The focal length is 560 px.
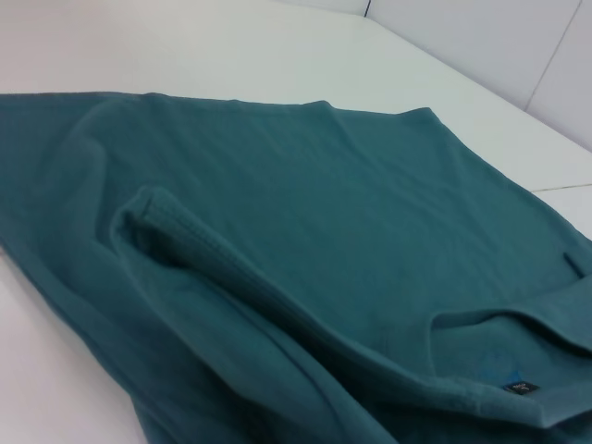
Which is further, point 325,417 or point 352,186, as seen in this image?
point 352,186

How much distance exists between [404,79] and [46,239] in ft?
2.047

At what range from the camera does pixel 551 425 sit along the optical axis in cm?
30.0

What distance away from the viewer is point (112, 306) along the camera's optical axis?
0.951ft

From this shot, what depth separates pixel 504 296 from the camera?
1.340 feet

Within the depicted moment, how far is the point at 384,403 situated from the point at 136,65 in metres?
0.430

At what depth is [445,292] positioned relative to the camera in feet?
1.282

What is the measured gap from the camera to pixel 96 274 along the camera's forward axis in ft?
1.008

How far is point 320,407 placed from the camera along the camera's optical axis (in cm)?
25.2

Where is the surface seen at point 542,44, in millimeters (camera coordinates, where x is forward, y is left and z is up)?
(840, -372, 268)

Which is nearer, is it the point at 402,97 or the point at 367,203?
the point at 367,203

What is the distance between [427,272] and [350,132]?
8.64 inches

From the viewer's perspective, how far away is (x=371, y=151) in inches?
21.98

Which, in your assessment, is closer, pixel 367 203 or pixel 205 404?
pixel 205 404

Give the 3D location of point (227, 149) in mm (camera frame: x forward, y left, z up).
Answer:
(474, 53, 65)

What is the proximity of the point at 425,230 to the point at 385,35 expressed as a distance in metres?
0.655

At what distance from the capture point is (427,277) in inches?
15.73

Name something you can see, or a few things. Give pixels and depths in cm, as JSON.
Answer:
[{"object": "shirt", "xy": [324, 213], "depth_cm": 43.4}]
